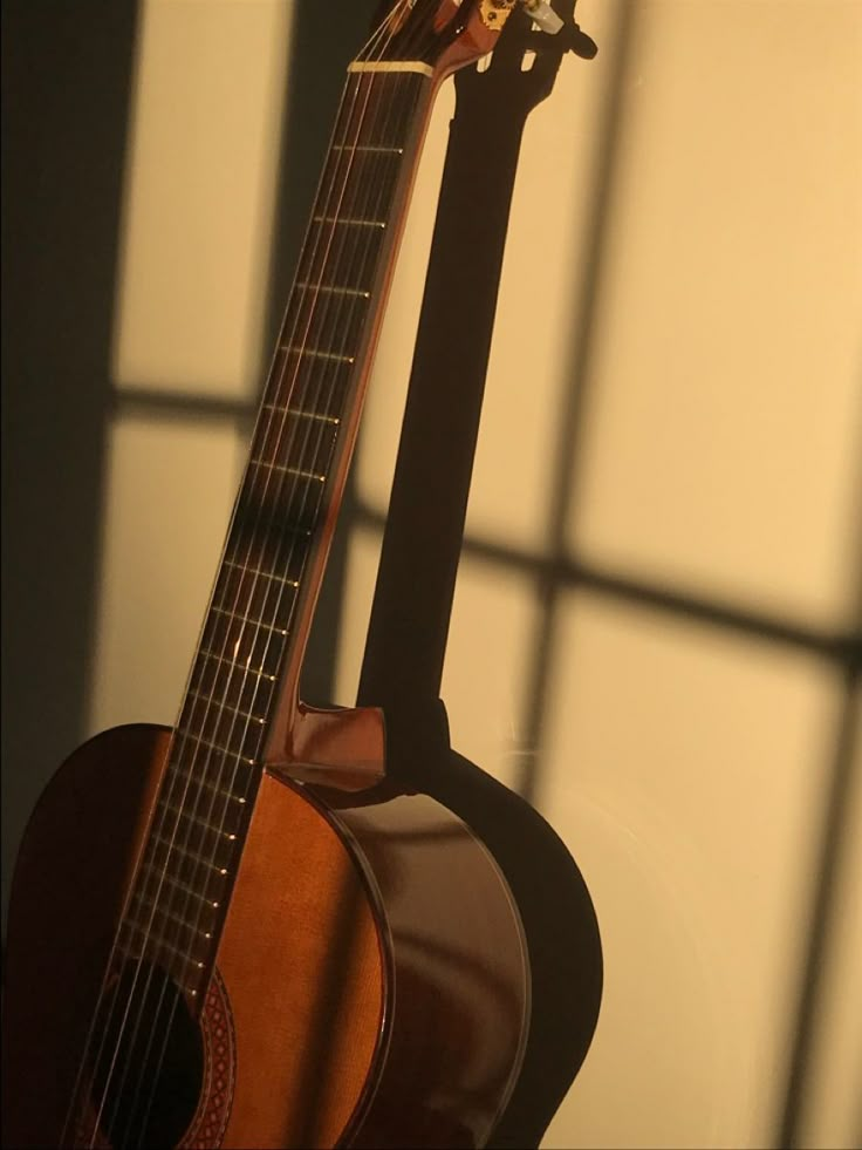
the fretboard at (274, 536) depth (from camera) (cm)	87
depth to the spot at (734, 957) (cm)	89
camera depth of the spot at (0, 564) (cm)	121
camera depth of the spot at (184, 339) (cm)	107
